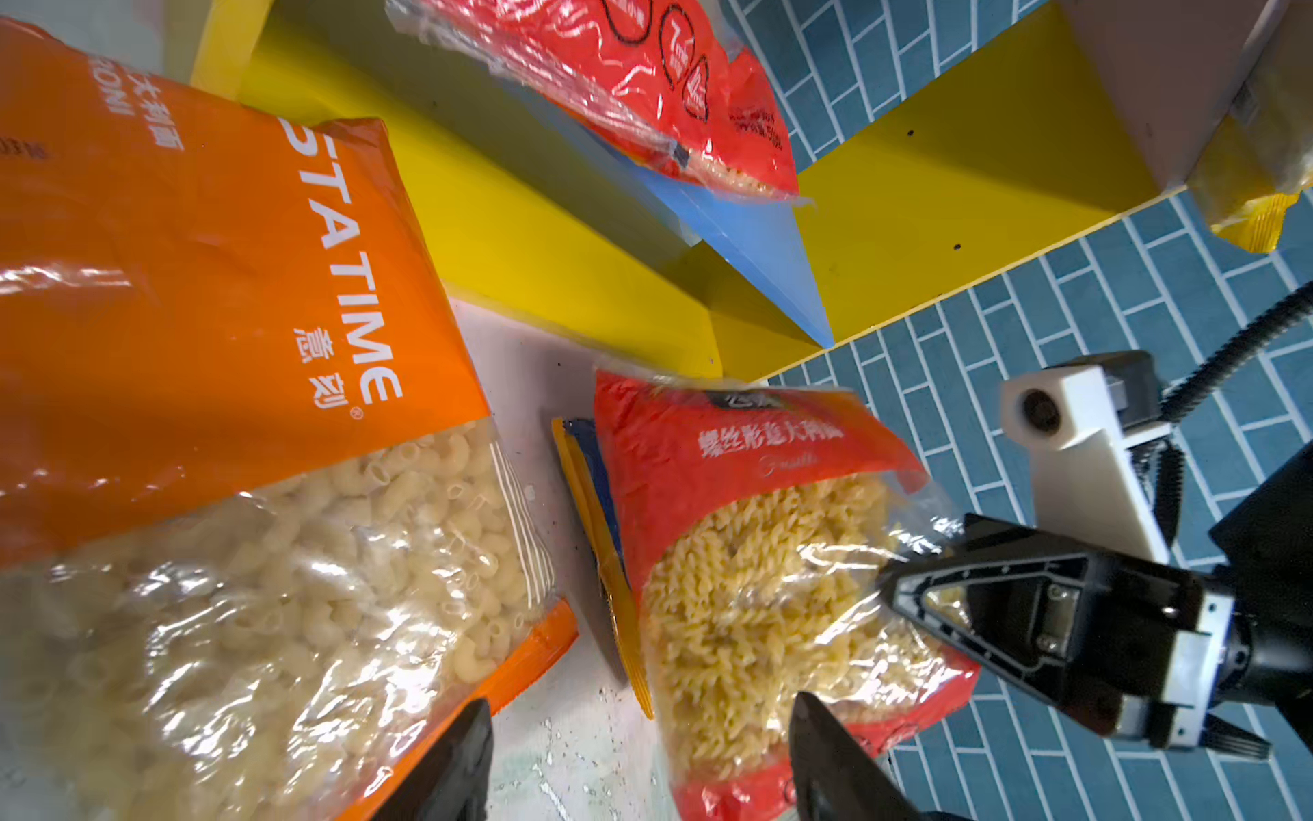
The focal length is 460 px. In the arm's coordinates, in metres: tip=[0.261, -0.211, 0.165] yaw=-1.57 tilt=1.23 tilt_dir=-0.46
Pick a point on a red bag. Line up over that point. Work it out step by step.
Red bag: pixel (631, 63)
Spot straight below the gripper: (346, 731)
Error right in the image ≈ -0.029 m (measured in the arm's xy plane; from this camera angle, the point appears right of the landing spot)
Error up in the image ≈ 0.175 m
Image right, in the arm's axes = (cos(yaw), sin(yaw)) = (cos(-1.57), sin(-1.57)) = (0.001, -1.000)
Image up, in the arm's axes = (-sin(yaw), cos(yaw)) = (1.000, 0.001)
Move = error right × image right + error up × image up = -0.029 × (0.001, -1.000) + 0.175 × (1.000, 0.001) = (0.175, 0.029) m
New position = tip + move = (0.261, -0.211) + (0.175, 0.029) = (0.436, -0.182) m
Length of the move = √(0.175² + 0.029²) = 0.177 m
Lined up already (within 0.02 m)? 0.177 ≥ 0.02, so no
